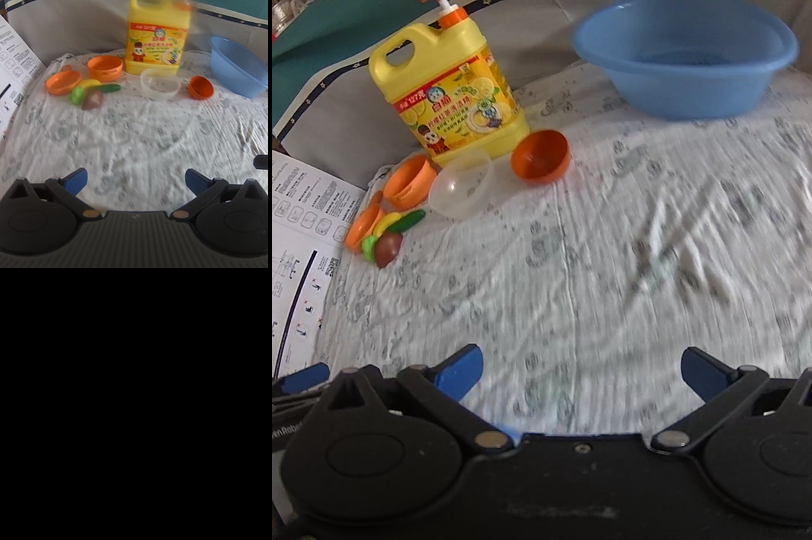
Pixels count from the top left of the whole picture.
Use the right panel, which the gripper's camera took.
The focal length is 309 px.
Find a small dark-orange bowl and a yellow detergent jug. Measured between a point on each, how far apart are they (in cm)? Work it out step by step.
Small dark-orange bowl: pixel (542, 155), depth ≈ 33.2 cm
Yellow detergent jug: pixel (453, 96), depth ≈ 30.6 cm
Gap across the image ≈ 13.8 cm
Depth gap = 33.2 - 30.6 = 2.6 cm
Distance = √(gap across the image² + depth gap²) = √(13.8² + 2.6²) = 14.0 cm
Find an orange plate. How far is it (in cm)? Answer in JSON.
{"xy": [361, 226], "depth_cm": 43.9}
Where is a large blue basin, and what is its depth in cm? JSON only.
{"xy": [690, 54], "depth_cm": 36.9}
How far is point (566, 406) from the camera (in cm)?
21.1
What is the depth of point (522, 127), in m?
0.378
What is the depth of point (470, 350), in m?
0.118
